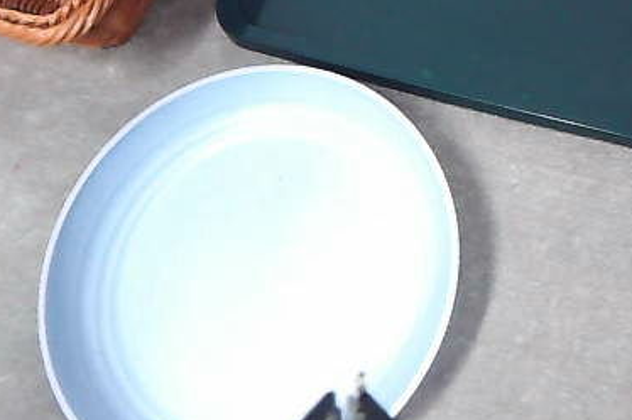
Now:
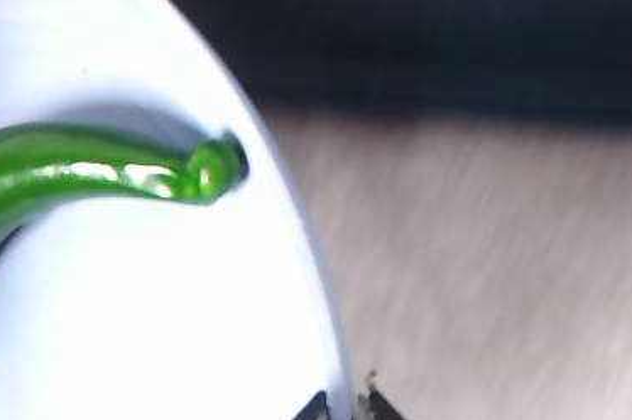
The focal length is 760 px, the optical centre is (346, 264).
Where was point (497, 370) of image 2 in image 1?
[459, 257]
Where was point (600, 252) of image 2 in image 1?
[543, 193]
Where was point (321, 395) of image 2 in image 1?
on the gripper
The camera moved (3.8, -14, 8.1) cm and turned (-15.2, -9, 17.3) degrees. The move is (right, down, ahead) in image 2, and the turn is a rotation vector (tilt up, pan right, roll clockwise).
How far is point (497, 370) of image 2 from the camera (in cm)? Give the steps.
Match in image 1: (459, 257)
Lens distortion: small
With the camera's turn undone = (459, 257) rotated by (15.2, 9, -17.3) degrees = (552, -7)
Parallax in y = -7 - 370 = -377 px
Pixels from centre = -7 - 264 = -271 px
Depth = (focal length · move down - pixels from centre · move ahead) / parallax = (760 · (-14) - (-271) · 8.1) / (-377) = (-10640 - (-2195.1)) / (-377) = -8444.9 / (-377) = 22.4 cm
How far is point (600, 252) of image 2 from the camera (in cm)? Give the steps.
Match in image 1: (543, 193)
Lens distortion: small
With the camera's turn undone = (543, 193) rotated by (15.2, 9, -17.3) degrees = (629, -113)
Parallax in y = -113 - 252 = -365 px
Pixels from centre = -113 - 264 = -377 px
Depth = (focal length · move down - pixels from centre · move ahead) / parallax = (760 · (-14) - (-377) · 8.1) / (-365) = (-10640 - (-3053.7)) / (-365) = -7586.3 / (-365) = 20.8 cm
